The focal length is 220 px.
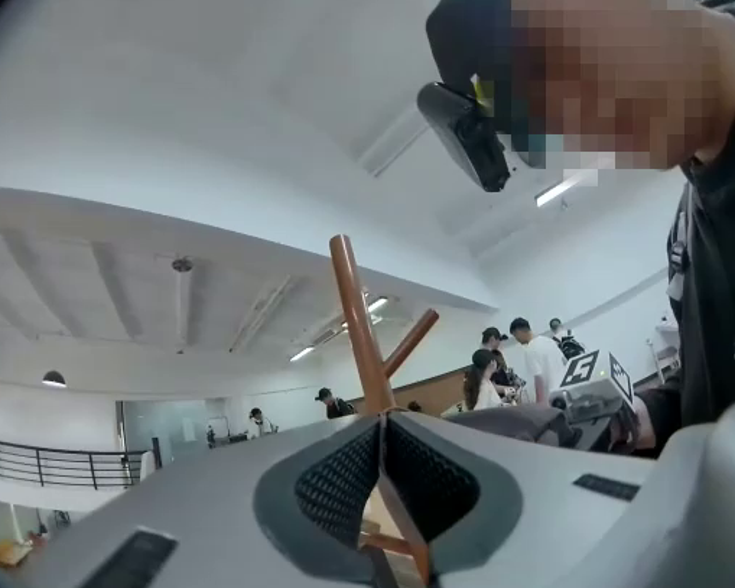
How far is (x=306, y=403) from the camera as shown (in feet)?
19.451

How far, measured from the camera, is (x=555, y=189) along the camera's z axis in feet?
6.121

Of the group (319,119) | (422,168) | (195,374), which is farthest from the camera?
(195,374)

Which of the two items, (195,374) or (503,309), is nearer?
(503,309)

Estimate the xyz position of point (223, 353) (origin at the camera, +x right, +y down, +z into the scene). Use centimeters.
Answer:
(-413.6, 163.7, 553.6)

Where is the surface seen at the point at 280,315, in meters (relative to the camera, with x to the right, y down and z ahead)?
(-1.842, 0.448, 4.484)

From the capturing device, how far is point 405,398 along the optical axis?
4.836 meters

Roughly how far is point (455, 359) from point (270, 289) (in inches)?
143.21

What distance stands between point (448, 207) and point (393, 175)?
100.9 centimetres

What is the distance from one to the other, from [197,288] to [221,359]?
331.4 cm

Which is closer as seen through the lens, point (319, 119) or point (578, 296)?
point (319, 119)

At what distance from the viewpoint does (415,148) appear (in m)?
1.962

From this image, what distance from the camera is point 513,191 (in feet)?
8.198

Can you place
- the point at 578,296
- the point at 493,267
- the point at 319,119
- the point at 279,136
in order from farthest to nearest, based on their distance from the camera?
1. the point at 493,267
2. the point at 578,296
3. the point at 319,119
4. the point at 279,136

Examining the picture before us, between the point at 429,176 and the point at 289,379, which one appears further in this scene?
the point at 289,379

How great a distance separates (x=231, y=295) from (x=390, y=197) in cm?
311.9

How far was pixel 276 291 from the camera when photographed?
3.451 metres

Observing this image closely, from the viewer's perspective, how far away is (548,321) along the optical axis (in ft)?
9.371

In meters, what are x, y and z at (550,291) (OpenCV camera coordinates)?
(2.961, -0.079, 2.856)

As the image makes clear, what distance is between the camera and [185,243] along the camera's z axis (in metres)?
0.737

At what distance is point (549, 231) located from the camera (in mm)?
2898

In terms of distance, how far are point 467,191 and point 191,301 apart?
4700mm

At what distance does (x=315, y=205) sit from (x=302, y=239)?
35.1 cm
